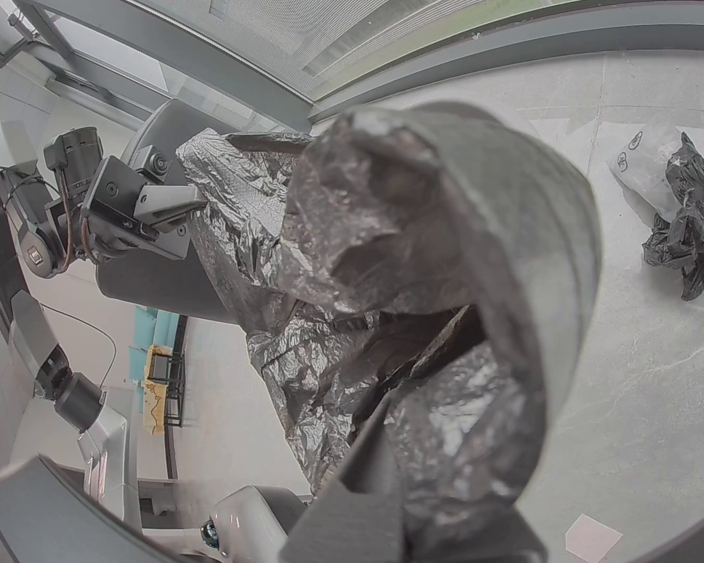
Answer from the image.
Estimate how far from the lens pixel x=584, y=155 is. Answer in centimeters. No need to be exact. From the lens, pixel x=584, y=155 is about 24 cm away.
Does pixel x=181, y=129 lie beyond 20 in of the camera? No.
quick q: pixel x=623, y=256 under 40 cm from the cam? Yes.
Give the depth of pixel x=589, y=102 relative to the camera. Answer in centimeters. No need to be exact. Along the camera's viewing axis, pixel x=589, y=102 is 23 cm out.
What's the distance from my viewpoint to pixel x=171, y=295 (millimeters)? In this image, the depth of pixel x=171, y=295 is roughly 354 mm.
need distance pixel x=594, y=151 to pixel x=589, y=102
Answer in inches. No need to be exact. Measured in 3D, the distance from pixel x=594, y=151 to pixel x=589, y=102 is 3 in.
